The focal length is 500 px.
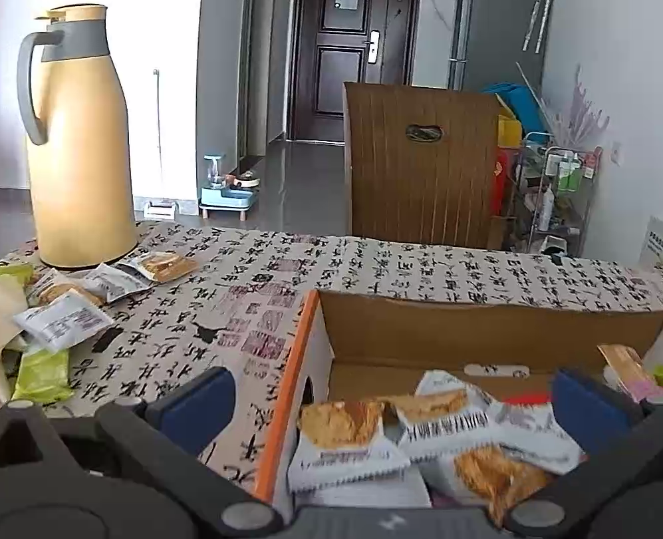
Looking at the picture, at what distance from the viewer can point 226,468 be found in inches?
12.39

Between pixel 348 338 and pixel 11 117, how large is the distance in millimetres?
3337

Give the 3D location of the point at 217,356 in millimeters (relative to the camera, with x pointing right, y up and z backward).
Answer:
(-102, -77, -430)

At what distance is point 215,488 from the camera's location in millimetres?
69

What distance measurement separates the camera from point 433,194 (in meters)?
1.187

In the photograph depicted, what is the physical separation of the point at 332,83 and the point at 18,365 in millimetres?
4573

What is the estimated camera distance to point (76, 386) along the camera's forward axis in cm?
37.3

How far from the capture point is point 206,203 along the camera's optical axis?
282.1 cm

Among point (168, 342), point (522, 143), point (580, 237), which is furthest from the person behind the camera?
point (522, 143)

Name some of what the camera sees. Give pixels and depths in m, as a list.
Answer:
- cracker packets (432,438): 0.268 m
- yellow jug (76,139): 0.507 m
- tabletop (399,265): 0.616 m
- cardboard box (491,321): 0.397 m

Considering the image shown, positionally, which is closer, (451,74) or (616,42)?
(616,42)

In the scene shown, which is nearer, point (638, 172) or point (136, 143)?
point (638, 172)

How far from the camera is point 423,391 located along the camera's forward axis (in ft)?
1.158

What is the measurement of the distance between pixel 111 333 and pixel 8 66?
3.188m

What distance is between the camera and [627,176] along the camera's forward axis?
5.300 ft

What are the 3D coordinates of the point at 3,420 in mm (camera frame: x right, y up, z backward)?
(-65, -29, -78)

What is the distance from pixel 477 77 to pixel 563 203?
47.70 inches

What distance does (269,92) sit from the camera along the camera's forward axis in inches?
156.92
